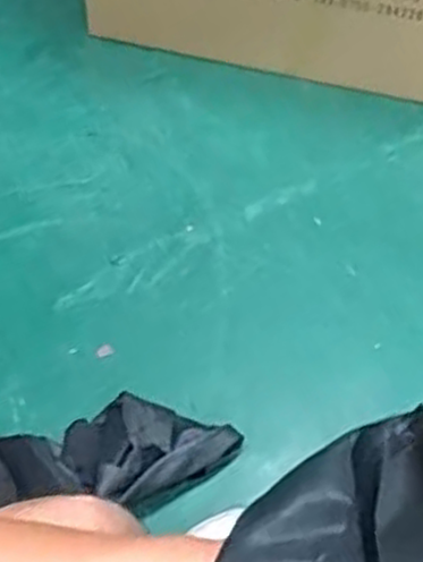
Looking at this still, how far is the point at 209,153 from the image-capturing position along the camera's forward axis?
4.387 ft

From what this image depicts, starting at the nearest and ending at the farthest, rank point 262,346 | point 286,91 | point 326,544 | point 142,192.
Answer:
point 326,544 < point 262,346 < point 142,192 < point 286,91

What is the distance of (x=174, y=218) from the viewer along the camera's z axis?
127.0 cm

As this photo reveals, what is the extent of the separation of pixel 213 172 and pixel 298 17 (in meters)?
0.310

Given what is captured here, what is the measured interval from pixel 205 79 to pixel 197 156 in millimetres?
187

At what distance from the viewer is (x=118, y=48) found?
1495 mm

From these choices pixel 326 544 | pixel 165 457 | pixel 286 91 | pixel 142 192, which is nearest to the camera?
pixel 326 544

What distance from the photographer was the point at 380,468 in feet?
1.283

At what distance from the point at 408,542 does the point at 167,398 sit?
744 mm

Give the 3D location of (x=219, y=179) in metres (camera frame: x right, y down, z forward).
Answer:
(0.013, -0.161, 1.309)

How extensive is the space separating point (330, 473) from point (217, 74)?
1.139 meters

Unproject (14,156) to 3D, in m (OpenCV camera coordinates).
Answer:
(-0.312, -0.199, 1.342)

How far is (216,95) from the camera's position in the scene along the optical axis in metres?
1.414

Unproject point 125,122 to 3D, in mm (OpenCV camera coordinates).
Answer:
(-143, -264, 1383)

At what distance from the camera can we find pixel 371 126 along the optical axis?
4.606 ft

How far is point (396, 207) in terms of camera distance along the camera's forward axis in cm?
129.8

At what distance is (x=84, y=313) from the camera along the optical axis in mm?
1177

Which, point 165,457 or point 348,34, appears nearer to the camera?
point 165,457

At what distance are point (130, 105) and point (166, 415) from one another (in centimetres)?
58.3

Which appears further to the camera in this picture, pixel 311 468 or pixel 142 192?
pixel 142 192

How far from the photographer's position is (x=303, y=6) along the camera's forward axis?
4.419 feet

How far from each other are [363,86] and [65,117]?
1.694 ft
